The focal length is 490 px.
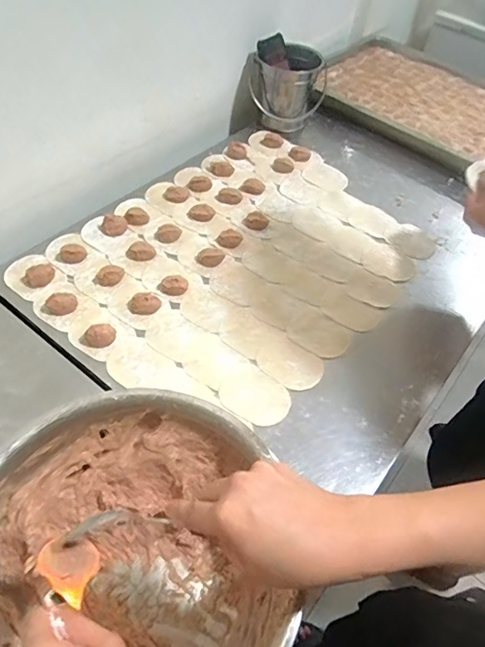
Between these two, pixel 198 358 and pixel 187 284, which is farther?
pixel 187 284

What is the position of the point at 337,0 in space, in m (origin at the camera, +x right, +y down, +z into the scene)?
(0.234, -0.793, 1.204)

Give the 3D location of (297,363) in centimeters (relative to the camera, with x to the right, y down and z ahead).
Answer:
(7.5, 5.4, 66.5)

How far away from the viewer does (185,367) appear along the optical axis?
645 millimetres

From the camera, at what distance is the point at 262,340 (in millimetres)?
686

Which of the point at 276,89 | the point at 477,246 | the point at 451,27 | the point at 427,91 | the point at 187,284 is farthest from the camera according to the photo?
the point at 451,27

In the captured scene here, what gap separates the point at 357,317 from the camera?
729mm

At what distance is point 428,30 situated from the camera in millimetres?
1484

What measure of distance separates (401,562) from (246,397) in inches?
13.72

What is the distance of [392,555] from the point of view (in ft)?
0.951

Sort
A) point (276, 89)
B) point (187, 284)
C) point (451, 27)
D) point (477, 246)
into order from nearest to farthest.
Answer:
point (187, 284) < point (477, 246) < point (276, 89) < point (451, 27)

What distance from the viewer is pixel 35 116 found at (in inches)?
31.58

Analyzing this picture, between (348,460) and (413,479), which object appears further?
(413,479)

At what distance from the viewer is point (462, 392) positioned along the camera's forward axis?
1.599 metres

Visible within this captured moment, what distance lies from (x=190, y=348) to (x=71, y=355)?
6.11 inches

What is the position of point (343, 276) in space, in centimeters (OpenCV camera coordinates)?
(16.1, -7.5, 78.4)

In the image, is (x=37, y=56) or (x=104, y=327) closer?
(x=104, y=327)

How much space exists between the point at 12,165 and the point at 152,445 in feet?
1.817

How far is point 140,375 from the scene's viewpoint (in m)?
0.627

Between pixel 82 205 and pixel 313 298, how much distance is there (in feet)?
1.490

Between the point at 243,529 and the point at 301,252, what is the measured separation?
0.579 m

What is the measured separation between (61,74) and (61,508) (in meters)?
0.712

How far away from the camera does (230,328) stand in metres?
0.698
